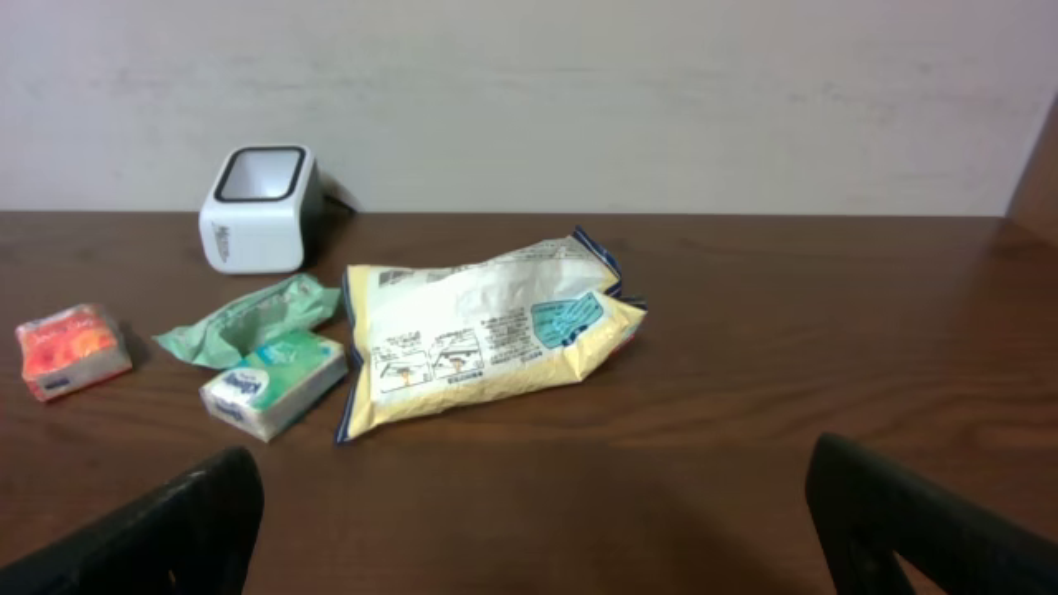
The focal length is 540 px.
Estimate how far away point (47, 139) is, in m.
0.572
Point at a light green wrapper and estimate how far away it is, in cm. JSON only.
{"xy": [285, 308], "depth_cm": 39.2}
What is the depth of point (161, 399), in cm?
34.8
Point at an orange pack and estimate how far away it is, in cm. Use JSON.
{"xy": [75, 354], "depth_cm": 34.3}
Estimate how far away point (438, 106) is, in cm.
54.6
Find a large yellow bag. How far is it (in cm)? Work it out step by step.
Location: (493, 329)
Endpoints: (354, 352), (620, 284)
Apparent size = √((620 − 354)² + (352 − 284)²) = 275 px
Actual size ≈ 17.9 cm
Distance from the camera = focal length × actual size / apparent size = 540 × 17.9 / 275 = 35.1 cm
